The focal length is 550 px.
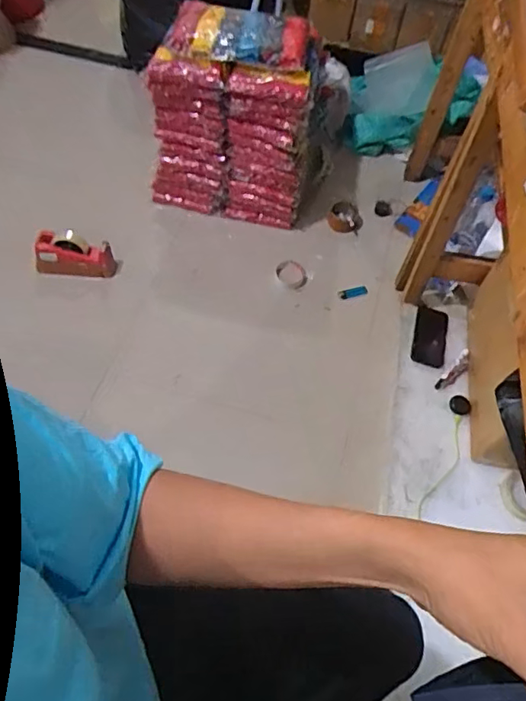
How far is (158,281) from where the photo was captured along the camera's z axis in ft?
4.831

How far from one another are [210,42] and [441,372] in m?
0.917

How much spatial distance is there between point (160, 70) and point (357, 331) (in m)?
0.772

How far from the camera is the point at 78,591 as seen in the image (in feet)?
1.271

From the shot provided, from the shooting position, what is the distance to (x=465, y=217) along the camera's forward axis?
1.384m

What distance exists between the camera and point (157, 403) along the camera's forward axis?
1.235m

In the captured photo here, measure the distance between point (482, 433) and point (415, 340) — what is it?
0.282 m

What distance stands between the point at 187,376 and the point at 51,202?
2.614ft

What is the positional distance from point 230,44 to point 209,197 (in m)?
0.409

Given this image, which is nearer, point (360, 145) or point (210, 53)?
point (210, 53)

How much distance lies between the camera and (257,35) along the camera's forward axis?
1.197 m

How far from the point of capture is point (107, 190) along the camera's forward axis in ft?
5.246

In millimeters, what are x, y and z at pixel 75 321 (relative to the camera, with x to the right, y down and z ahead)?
(-461, -70, 1345)

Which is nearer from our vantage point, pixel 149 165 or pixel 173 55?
pixel 173 55

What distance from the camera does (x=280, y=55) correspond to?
1.189 metres

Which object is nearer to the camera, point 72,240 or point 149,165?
point 72,240

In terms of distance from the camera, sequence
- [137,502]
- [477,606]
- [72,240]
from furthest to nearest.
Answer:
[72,240], [137,502], [477,606]

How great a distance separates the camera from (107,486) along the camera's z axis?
38.8 cm

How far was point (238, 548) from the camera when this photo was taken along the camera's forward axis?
0.391m

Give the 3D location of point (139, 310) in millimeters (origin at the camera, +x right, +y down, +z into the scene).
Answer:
(-317, -103, 1405)

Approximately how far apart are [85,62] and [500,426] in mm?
1596

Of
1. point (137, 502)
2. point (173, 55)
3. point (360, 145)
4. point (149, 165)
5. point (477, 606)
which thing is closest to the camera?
point (477, 606)

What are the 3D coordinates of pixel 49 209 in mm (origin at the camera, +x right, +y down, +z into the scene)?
(-654, -434, 1678)
